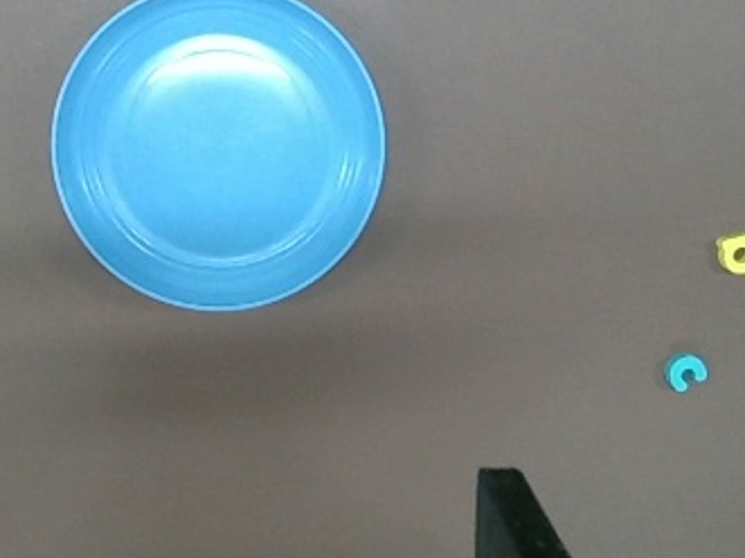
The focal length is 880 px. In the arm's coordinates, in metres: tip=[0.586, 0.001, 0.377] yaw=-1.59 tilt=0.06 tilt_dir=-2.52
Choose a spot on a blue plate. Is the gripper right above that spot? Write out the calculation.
Blue plate: at (217, 145)
Where the gripper would land: (240, 178)
Gap right in the picture: about -0.014 m
Gap up in the picture: about 0.021 m
Picture right, in the arm's axes = (cos(yaw), sin(yaw)) = (cos(-1.59), sin(-1.59)) = (-0.019, -1.000)
Picture up, in the arm's axes = (-sin(yaw), cos(yaw)) = (1.000, -0.019)
Move = gap right * picture right + gap up * picture up = -0.014 * (-0.019, -1.000) + 0.021 * (1.000, -0.019) = (0.021, 0.014) m
Goal = tip + move = (0.586, 0.001) + (0.021, 0.014) = (0.607, 0.015) m
Distance to move = sqrt(0.021^2 + 0.014^2) = 0.025 m
Lined up (within 0.02 m)? 0.025 >= 0.02, so no
